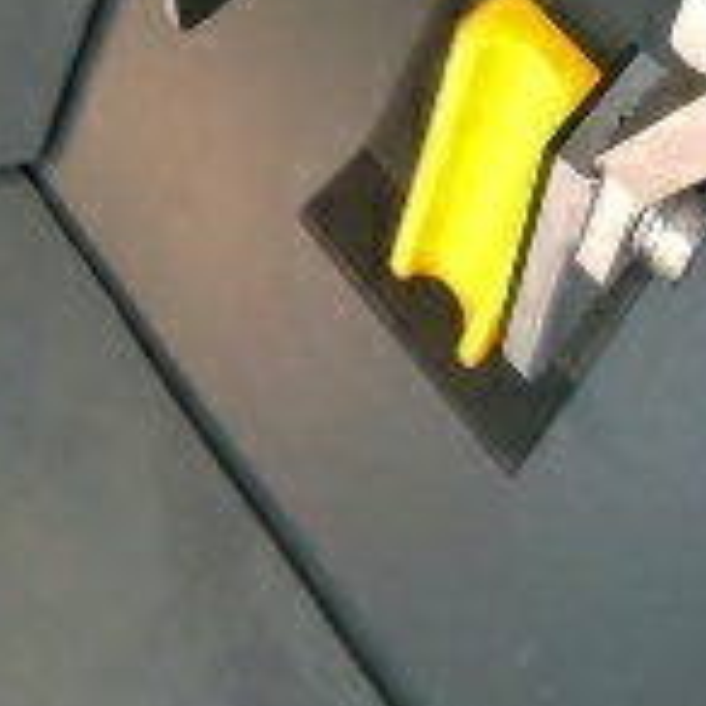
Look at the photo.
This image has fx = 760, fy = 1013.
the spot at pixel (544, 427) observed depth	29.9 cm.
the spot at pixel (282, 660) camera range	37.0 cm.
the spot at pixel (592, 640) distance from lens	32.6 cm.
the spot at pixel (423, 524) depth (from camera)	35.6 cm.
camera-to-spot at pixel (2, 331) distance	41.4 cm.
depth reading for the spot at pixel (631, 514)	31.1 cm.
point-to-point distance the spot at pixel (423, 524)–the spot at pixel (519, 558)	4.5 cm.
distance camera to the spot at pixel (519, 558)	33.6 cm.
